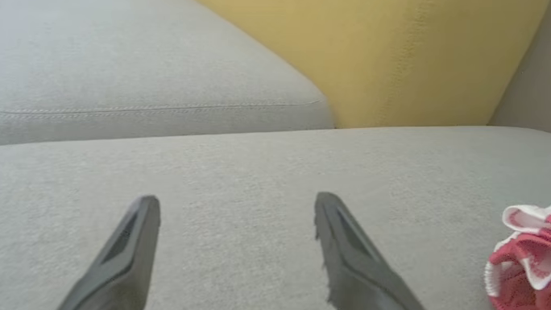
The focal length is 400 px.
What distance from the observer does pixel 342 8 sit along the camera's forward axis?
71.9 cm

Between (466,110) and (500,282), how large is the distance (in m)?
0.574

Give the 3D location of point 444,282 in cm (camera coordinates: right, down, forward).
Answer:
(10.6, 8.1, 25.6)

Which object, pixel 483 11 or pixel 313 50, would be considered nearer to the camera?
pixel 483 11

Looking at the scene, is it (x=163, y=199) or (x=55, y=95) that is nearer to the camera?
(x=163, y=199)

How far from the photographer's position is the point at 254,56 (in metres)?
0.732

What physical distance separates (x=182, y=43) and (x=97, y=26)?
0.157 meters

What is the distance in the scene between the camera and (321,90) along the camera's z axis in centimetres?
77.6

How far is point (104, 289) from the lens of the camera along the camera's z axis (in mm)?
70

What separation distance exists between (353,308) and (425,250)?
0.714 ft

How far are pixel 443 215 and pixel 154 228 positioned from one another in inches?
11.22

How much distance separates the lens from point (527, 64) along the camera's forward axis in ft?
2.536

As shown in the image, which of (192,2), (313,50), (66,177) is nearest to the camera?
(66,177)

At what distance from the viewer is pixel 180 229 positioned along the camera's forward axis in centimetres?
25.2

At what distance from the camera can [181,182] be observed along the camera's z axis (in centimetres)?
30.2

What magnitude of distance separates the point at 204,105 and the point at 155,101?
68 mm

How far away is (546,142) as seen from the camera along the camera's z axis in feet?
1.918

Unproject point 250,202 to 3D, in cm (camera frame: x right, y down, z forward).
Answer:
(-1.9, 3.6, 29.2)

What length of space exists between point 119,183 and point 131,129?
236mm

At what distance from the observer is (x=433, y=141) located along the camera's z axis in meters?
0.480

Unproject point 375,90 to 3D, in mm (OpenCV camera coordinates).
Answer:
(165, -107, 681)

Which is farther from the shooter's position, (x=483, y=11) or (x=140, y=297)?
(x=483, y=11)

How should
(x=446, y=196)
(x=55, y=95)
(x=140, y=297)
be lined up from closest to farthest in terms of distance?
(x=140, y=297) < (x=446, y=196) < (x=55, y=95)
